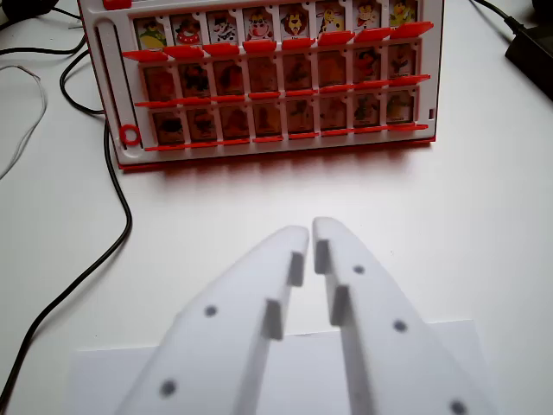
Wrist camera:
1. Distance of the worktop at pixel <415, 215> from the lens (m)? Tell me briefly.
The camera is separated from the worktop at pixel <415, 215> by 0.258m.
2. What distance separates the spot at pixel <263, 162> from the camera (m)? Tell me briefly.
The range from the camera to the spot at pixel <263, 162> is 0.294m.
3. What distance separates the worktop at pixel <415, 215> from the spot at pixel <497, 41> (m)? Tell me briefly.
The Euclidean distance from the worktop at pixel <415, 215> to the spot at pixel <497, 41> measures 0.280m.
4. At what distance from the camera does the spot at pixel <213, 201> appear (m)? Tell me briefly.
Seen from the camera, the spot at pixel <213, 201> lies at a depth of 0.273m.
